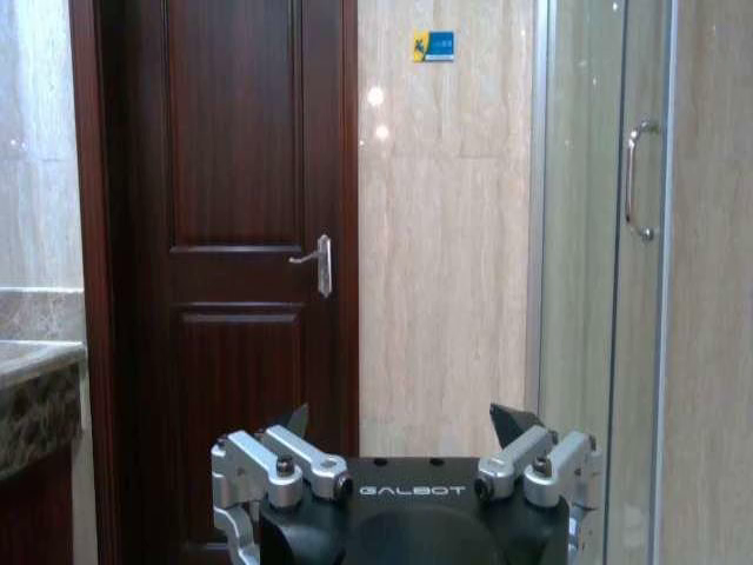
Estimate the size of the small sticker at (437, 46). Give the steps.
Physical size ≈ 11.3 cm
Edge pixels: (414, 46), (453, 46)
Size in the image = 453 − 414 = 39 px
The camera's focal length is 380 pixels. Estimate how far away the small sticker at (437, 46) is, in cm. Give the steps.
Depth = focal length × physical size ÷ size in the image = 380 × 11.3 ÷ 39 = 110.1 cm
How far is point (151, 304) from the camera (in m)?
1.233
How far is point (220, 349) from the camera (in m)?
1.244
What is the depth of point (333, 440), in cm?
115.0
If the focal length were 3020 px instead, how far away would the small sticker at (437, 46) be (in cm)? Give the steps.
Depth = focal length × physical size ÷ size in the image = 3020 × 11.3 ÷ 39 = 875.0 cm
